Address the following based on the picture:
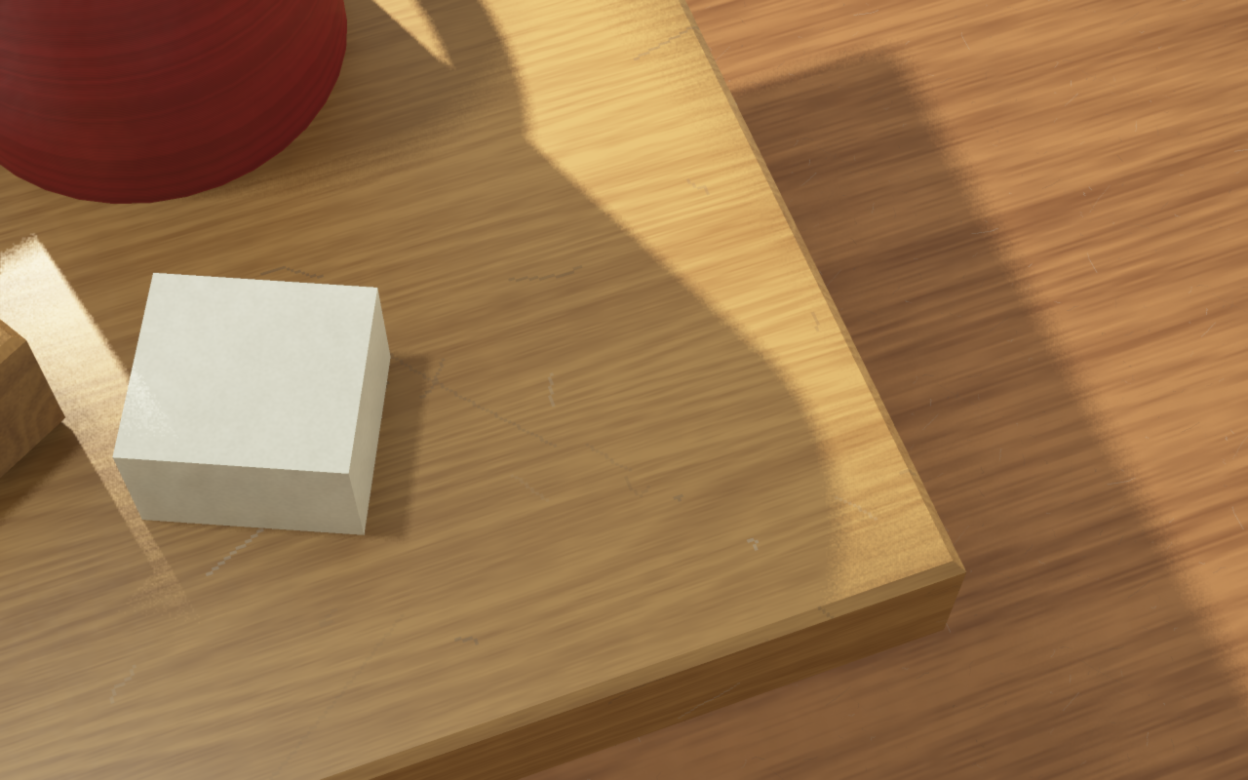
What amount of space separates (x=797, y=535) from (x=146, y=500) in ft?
0.359

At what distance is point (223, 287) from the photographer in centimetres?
33.3

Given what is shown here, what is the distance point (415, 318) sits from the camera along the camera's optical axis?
35.8cm

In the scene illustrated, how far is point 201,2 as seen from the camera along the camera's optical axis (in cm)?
33.0

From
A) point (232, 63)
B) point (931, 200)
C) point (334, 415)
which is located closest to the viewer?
point (334, 415)

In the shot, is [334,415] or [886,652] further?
[886,652]

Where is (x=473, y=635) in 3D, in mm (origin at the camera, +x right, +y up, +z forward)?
(-25, -41, 328)

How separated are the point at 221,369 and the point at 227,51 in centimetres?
5.8

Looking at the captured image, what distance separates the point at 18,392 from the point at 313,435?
52mm

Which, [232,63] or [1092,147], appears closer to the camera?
[232,63]

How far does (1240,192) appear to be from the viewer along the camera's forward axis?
3.776ft

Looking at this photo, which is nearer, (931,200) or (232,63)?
(232,63)

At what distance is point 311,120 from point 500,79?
37mm

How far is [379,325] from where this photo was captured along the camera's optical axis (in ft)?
1.111

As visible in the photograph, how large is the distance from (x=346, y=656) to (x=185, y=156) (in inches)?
3.88

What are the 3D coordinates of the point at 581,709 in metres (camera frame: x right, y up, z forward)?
(-0.007, -0.052, 0.326)

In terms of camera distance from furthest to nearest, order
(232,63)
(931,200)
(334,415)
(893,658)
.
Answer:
1. (931,200)
2. (893,658)
3. (232,63)
4. (334,415)

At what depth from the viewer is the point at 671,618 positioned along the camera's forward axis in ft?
1.082

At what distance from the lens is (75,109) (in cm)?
34.4

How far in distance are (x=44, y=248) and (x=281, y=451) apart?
0.255 ft

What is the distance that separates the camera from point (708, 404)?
350mm

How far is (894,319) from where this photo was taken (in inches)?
43.59

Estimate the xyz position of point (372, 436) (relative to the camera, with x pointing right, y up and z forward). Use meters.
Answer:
(-0.043, -0.008, 0.339)
